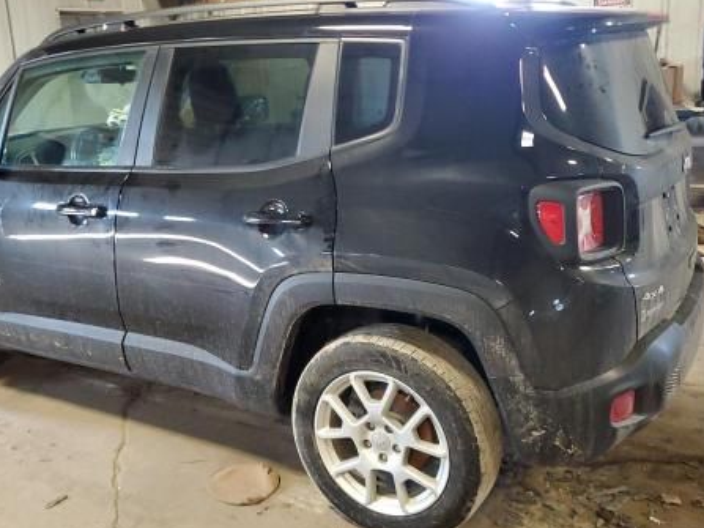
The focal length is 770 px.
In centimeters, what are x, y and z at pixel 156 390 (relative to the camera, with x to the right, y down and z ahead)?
(-95, 61, 371)

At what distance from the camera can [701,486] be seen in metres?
2.79

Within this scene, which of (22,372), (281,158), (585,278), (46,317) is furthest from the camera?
(22,372)

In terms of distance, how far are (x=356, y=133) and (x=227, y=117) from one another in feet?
1.87

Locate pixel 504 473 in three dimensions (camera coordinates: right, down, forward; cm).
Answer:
(56, 77, 288)

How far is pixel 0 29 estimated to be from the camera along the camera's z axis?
8.55 m

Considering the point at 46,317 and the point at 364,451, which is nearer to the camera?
the point at 364,451

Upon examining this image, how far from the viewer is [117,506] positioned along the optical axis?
9.09ft

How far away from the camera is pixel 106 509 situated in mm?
2753

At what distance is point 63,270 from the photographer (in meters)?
3.02

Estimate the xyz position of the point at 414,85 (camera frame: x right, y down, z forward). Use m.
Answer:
(0.19, -0.53, 2.29)

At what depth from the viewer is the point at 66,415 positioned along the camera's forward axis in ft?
11.5

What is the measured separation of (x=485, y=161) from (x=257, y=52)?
36.9 inches

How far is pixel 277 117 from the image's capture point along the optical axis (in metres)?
2.57

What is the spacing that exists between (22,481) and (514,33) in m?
2.41

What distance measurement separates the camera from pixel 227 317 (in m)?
2.66

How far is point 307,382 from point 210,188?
739mm

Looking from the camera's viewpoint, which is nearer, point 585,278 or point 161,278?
point 585,278

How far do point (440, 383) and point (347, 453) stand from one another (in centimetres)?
53

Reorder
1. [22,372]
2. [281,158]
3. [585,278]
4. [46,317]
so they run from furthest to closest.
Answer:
[22,372] > [46,317] > [281,158] > [585,278]

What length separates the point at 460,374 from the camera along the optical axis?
2.32 metres

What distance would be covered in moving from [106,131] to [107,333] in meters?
0.80

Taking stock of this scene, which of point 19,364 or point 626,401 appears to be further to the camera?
point 19,364
